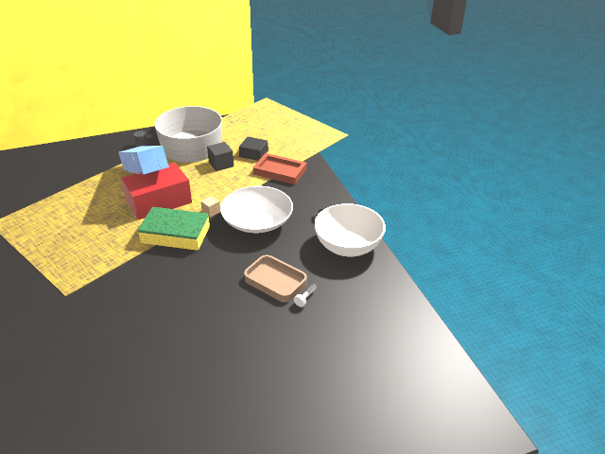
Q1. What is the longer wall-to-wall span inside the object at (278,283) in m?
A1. 0.08

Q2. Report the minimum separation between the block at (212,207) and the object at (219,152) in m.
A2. 0.11

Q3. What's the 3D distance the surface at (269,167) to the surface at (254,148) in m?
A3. 0.06

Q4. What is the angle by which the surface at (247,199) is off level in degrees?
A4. 42

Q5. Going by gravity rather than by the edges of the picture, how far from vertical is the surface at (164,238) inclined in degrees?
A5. 1

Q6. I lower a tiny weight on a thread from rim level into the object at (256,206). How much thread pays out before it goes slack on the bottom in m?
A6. 0.03

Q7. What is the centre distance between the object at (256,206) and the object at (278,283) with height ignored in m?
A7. 0.15

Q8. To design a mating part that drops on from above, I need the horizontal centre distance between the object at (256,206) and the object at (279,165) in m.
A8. 0.16

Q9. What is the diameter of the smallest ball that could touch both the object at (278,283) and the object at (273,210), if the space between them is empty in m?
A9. 0.05

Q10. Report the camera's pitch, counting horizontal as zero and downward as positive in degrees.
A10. 39

